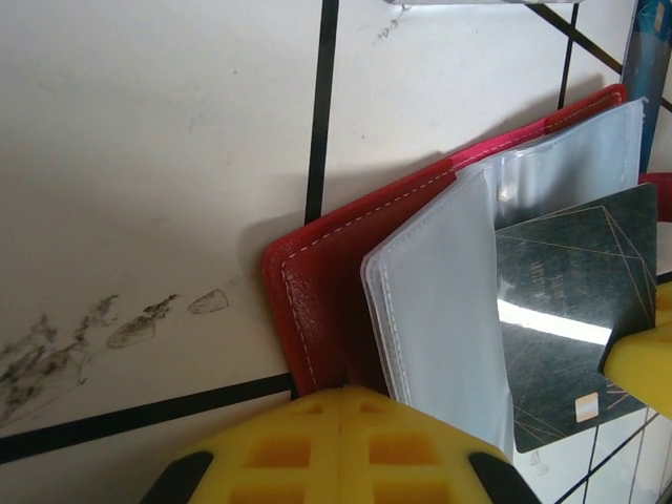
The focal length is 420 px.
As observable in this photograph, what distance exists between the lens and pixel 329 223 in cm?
8.4

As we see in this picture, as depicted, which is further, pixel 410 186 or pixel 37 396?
pixel 410 186

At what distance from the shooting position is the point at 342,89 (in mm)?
83

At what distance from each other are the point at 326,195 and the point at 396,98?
29 mm

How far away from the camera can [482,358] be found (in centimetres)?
11.5

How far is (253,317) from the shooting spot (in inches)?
3.11

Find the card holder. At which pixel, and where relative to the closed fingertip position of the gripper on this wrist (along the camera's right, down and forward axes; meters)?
(315, 279), offset (-0.005, -0.029, -0.010)

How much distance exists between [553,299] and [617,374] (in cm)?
4.1

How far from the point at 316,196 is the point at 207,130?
0.025 meters

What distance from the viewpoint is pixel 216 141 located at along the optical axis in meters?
0.069

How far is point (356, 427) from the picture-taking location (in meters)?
0.070

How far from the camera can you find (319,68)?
7.9 cm

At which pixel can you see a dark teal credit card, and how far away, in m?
(572, 315), 0.127 m

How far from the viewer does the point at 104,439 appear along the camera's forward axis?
65mm

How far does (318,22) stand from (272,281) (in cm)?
4.9

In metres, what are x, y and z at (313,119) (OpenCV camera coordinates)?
(-0.004, -0.026, 0.080)

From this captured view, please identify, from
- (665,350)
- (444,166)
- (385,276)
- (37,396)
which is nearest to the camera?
(37,396)

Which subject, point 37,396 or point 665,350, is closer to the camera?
point 37,396

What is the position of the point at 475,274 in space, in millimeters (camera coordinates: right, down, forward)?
(36, 5, 107)

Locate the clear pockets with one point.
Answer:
(441, 315)
